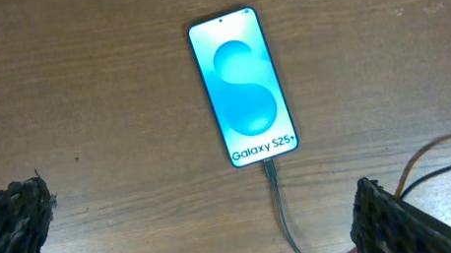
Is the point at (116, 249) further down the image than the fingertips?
Yes.
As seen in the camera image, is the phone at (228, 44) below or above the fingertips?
The phone at (228, 44) appears above the fingertips in the camera image.
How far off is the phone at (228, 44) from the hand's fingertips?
Looks like 253 millimeters.
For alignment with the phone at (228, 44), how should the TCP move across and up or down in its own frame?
The gripper should go 21 millimeters right and 37 millimeters down.
